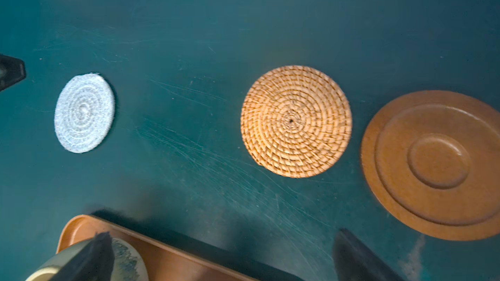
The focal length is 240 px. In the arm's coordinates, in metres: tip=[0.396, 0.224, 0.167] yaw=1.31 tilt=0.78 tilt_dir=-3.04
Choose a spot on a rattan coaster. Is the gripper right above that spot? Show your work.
Rattan coaster: pixel (296, 113)
Where the gripper would land: (266, 202)
Gap right in the image ≈ 0.036 m
Gap up in the image ≈ 0.080 m
Image right, in the arm's axes = (cos(yaw), sin(yaw)) = (cos(1.31), sin(1.31)) = (0.258, 0.966)
Image up, in the arm's axes = (-sin(yaw), cos(yaw)) = (-0.966, 0.258)
Move = gap right · image right + gap up · image up = 0.036 · (0.258, 0.966) + 0.080 · (-0.966, 0.258) = (-0.068, 0.055) m
Goal = tip + move = (0.396, 0.224) + (-0.068, 0.055) = (0.328, 0.279) m
Length of the move = √((-0.068)² + 0.055²) = 0.087 m
Lined up (within 0.02 m)? 0.087 ≥ 0.02, so no
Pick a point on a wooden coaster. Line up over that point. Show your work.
Wooden coaster: pixel (448, 160)
Where the gripper would land: (266, 202)
Gap right in the image ≈ 0.148 m
Gap up in the image ≈ 0.033 m
Image right, in the arm's axes = (cos(yaw), sin(yaw)) = (cos(1.31), sin(1.31)) = (0.258, 0.966)
Image up, in the arm's axes = (-sin(yaw), cos(yaw)) = (-0.966, 0.258)
Move = gap right · image right + gap up · image up = 0.148 · (0.258, 0.966) + 0.033 · (-0.966, 0.258) = (0.006, 0.151) m
Goal = tip + move = (0.396, 0.224) + (0.006, 0.151) = (0.402, 0.375) m
Length of the move = √(0.006² + 0.151²) = 0.151 m
Lined up to begin with (within 0.02 m)? 0.151 ≥ 0.02, so no
